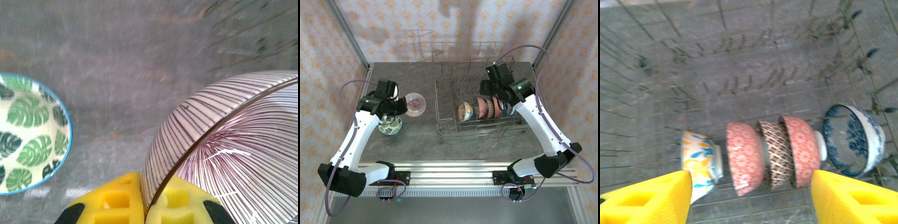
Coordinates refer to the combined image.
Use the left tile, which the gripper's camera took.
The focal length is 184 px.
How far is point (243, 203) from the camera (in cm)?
12.6
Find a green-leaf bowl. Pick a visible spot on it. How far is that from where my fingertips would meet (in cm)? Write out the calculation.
Where the fingertips would meet: at (149, 180), depth ~ 9.4 cm
Green-leaf bowl: at (28, 140), depth ~ 23.2 cm
Ahead = object depth - fingertip depth = 23.2 - 9.4 = 13.8 cm
Right of the fingertips ~ -15.3 cm
Down from the fingertips ~ 0.1 cm
Straight-line distance = sqrt(ahead**2 + right**2 + down**2) = sqrt(13.8**2 + (-15.3)**2 + 0.1**2) = 20.6 cm
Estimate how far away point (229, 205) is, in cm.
12.7
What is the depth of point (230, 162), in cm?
13.4
